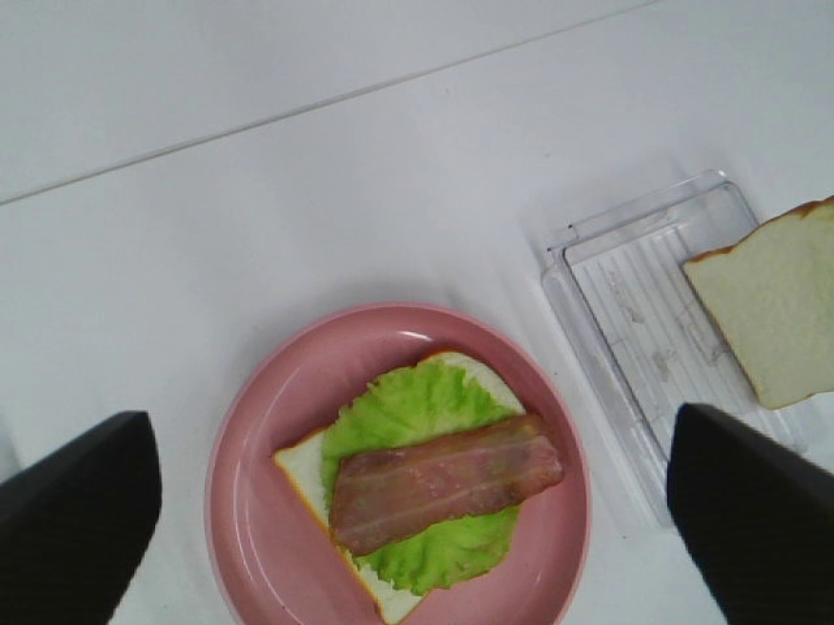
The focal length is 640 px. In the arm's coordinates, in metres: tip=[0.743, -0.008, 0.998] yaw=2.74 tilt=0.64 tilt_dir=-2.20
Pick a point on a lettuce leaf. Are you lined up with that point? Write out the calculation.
Lettuce leaf: at (412, 404)
Spot straight below the gripper: (328, 451)
Error right in the picture ≈ 0.045 m
Error up in the picture ≈ 0.027 m
Picture right, in the arm's axes = (cos(yaw), sin(yaw)) = (cos(2.74), sin(2.74)) = (-0.920, 0.391)
Picture up, in the arm's axes = (-sin(yaw), cos(yaw)) = (-0.391, -0.920)
Move = error right × picture right + error up × picture up = 0.045 × (-0.920, 0.391) + 0.027 × (-0.391, -0.920) = (-0.052, -0.007) m
New position = tip + move = (0.743, -0.008) + (-0.052, -0.007) = (0.691, -0.015) m
Distance to move = √((-0.052)² + (-0.007)²) = 0.052 m
Lined up (within 0.02 m)? 0.052 ≥ 0.02, so no
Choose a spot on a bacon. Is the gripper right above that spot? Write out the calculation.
Bacon: at (398, 491)
Spot straight below the gripper: (328, 451)
Error right in the picture ≈ 0.036 m
Error up in the picture ≈ -0.019 m
Picture right, in the arm's axes = (cos(yaw), sin(yaw)) = (cos(2.74), sin(2.74)) = (-0.920, 0.391)
Picture up, in the arm's axes = (-sin(yaw), cos(yaw)) = (-0.391, -0.920)
Move = error right × picture right + error up × picture up = 0.036 × (-0.920, 0.391) + (-0.019) × (-0.391, -0.920) = (-0.026, 0.032) m
New position = tip + move = (0.743, -0.008) + (-0.026, 0.032) = (0.717, 0.024) m
Distance to move = √((-0.026)² + 0.032²) = 0.041 m
Lined up (within 0.02 m)? 0.041 ≥ 0.02, so no
